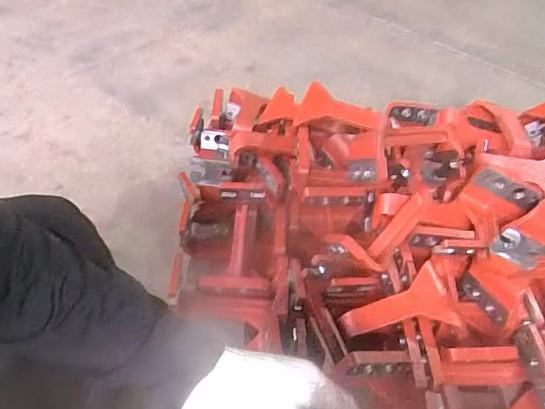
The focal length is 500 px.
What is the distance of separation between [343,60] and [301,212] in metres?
0.908

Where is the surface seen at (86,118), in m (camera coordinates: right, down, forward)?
(-0.456, -0.212, 1.224)

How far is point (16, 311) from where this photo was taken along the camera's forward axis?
331 millimetres

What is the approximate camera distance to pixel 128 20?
1605 millimetres

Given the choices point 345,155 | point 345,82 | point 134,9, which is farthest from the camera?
point 134,9

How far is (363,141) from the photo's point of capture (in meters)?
0.865

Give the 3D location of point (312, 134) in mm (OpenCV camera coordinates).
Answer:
(80, -140, 995)

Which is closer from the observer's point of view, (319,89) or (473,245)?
(473,245)

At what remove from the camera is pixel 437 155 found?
2.765 ft

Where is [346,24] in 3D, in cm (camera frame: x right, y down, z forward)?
(25.2, -61.6, 169.9)

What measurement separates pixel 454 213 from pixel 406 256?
0.119 meters

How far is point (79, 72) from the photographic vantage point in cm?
139.1

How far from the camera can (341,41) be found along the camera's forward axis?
1.633 meters

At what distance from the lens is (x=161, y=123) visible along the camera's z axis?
1253mm

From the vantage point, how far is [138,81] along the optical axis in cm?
136.0

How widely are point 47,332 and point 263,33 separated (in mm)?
1463

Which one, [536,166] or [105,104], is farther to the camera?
[105,104]

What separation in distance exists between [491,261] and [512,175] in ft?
0.608

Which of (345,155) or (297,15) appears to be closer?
(345,155)

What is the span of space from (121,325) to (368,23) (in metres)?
1.648

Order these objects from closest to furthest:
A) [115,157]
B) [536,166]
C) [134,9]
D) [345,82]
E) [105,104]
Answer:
1. [536,166]
2. [115,157]
3. [105,104]
4. [345,82]
5. [134,9]

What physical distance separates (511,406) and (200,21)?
1.431 m

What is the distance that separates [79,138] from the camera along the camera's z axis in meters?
1.168
